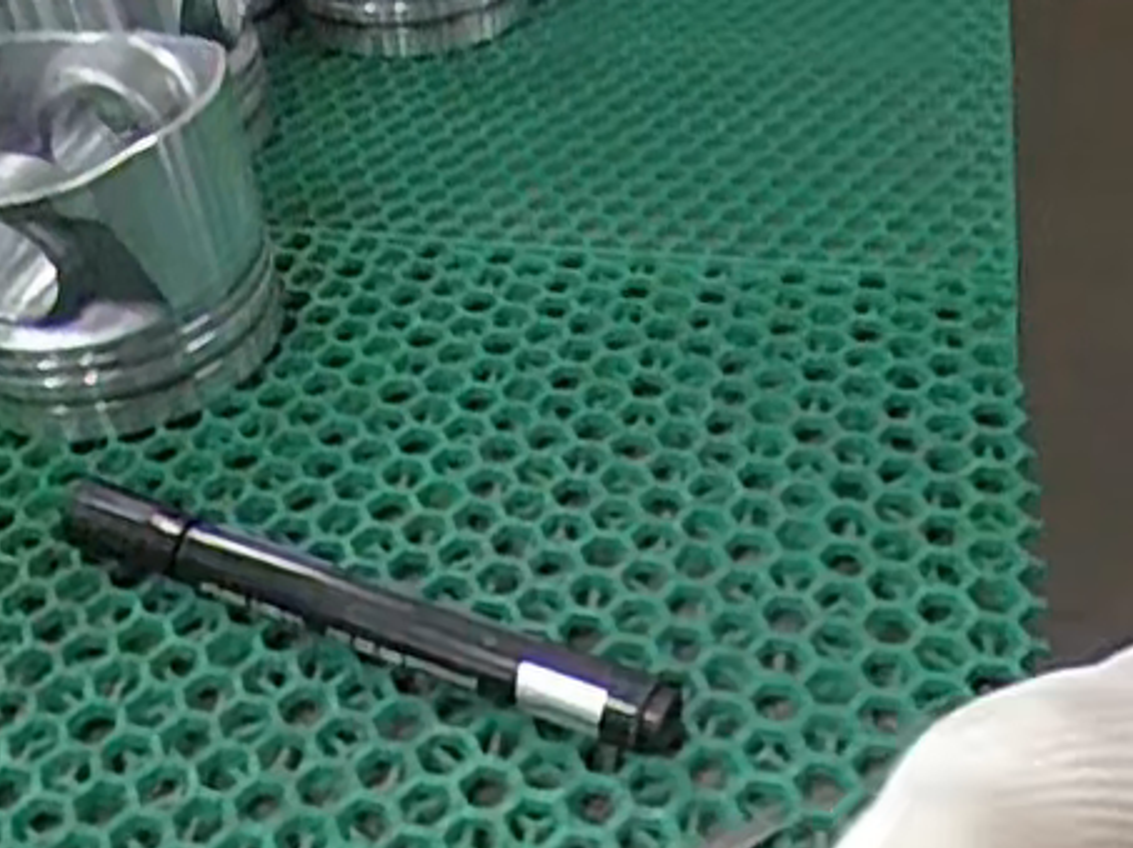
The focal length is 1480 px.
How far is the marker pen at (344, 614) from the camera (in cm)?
31.1
